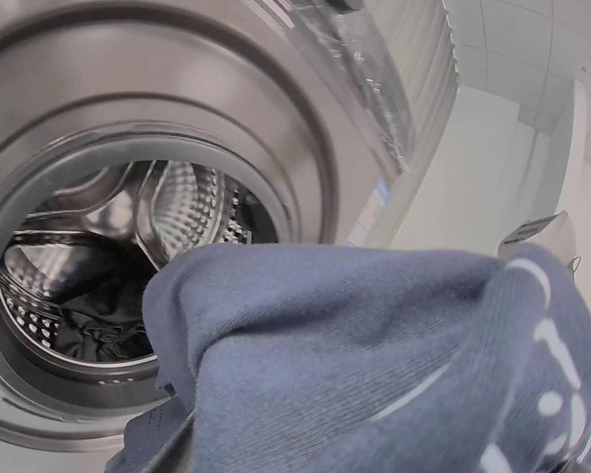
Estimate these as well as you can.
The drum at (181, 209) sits 46.3 centimeters from the camera.
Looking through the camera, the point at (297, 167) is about 22.6 centimeters away.
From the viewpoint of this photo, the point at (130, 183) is 34.3 centimeters away.
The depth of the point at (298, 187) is 24.0 centimeters.
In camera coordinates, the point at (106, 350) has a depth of 26.6 centimeters.
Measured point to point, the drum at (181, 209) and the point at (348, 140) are 36.2 centimeters apart.
